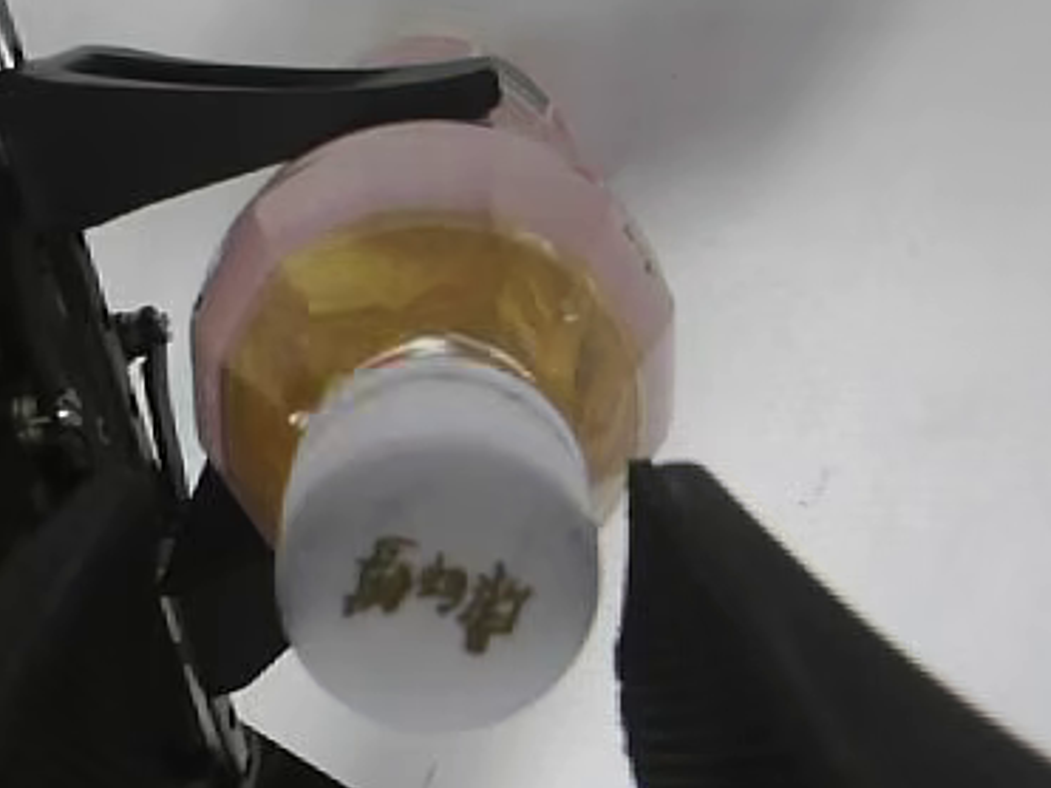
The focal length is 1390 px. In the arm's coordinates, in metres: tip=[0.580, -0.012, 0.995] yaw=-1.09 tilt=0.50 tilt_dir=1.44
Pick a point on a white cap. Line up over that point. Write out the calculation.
White cap: at (440, 548)
Going straight down, the gripper lands at: (760, 249)
Offset right in the image: about 0.007 m (measured in the arm's xy plane; from this camera angle, the point appears left of the landing spot)
Offset up in the image: about 0.004 m
Image right, in the arm's axes = (cos(yaw), sin(yaw)) = (cos(-1.09), sin(-1.09)) = (0.462, -0.887)
Image up, in the arm's axes = (-sin(yaw), cos(yaw)) = (0.887, 0.462)
Move = offset right * image right + offset up * image up = 0.007 * (0.462, -0.887) + 0.004 * (0.887, 0.462) = (0.007, -0.004) m
Target = tip + move = (0.580, -0.012) + (0.007, -0.004) = (0.587, -0.016) m
Length of the move = sqrt(0.007^2 + (-0.004)^2) = 0.008 m
Lined up to begin with (within 0.02 m)? 0.008 < 0.02, so yes
